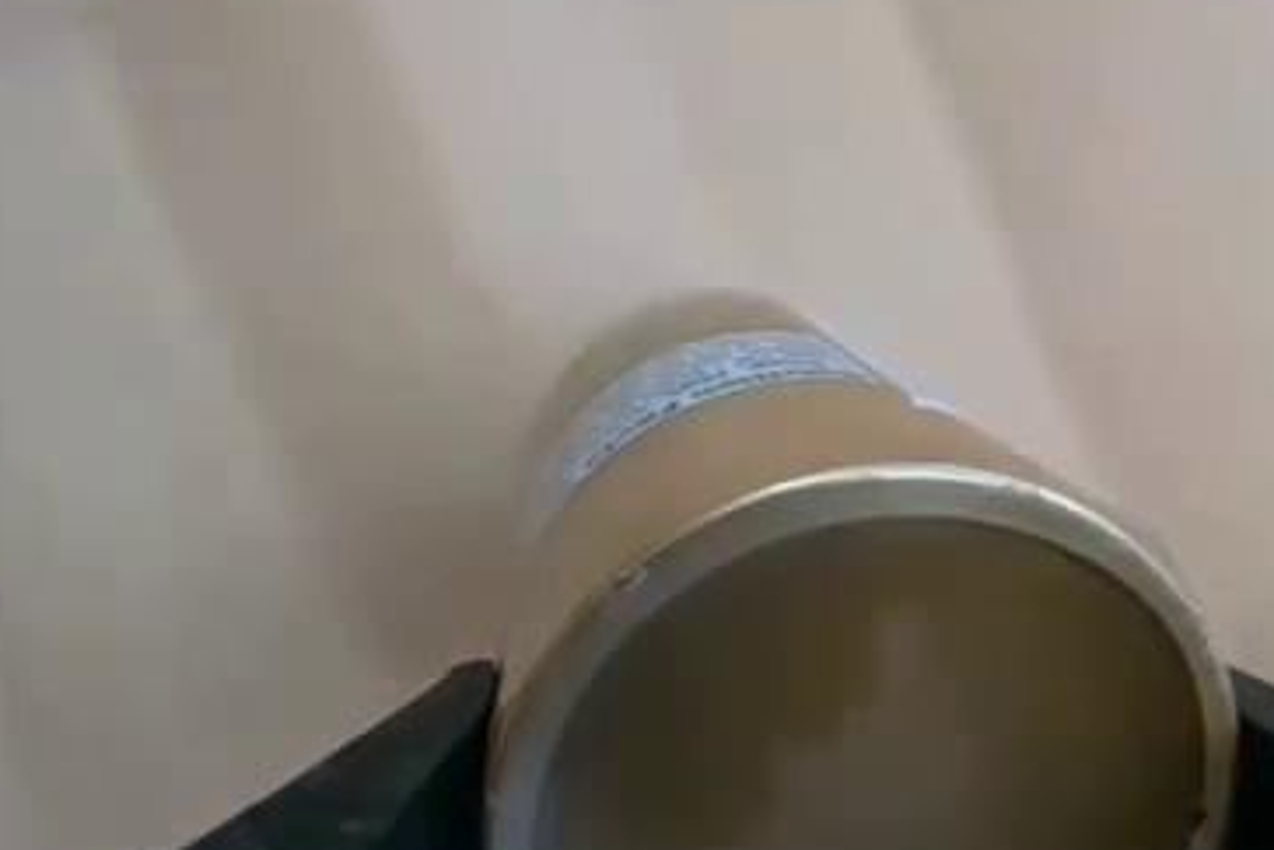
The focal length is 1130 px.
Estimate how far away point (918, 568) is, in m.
0.081
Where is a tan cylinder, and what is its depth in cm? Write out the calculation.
Position in the image: (866, 732)
Edge pixels: (505, 677), (1225, 786)
Span in pixels = √((1225 - 505)² + (786 - 677)²) = 728 px
Actual span ≈ 5.7 cm
Depth = focal length × actual span / span in pixels = 1130 × 5.7 / 728 = 8.8 cm
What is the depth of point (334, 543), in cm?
20.7
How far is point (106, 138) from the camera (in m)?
0.200
